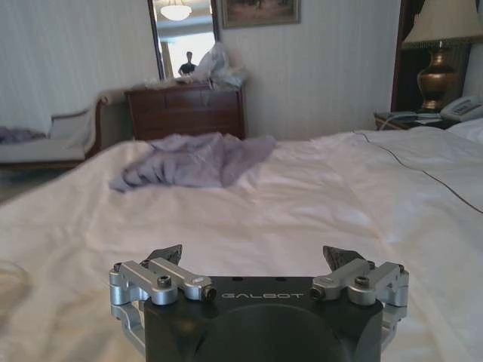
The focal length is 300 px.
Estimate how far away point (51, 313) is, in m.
0.452
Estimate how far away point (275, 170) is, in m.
1.024
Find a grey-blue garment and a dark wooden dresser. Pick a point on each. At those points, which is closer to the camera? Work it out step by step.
Grey-blue garment: at (212, 160), depth: about 101.6 cm
Dark wooden dresser: at (193, 109), depth: about 291.2 cm
Depths: 101.6 < 291.2
Answer: grey-blue garment
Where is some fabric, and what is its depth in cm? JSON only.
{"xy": [336, 191], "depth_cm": 78.1}
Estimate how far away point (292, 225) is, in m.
0.638
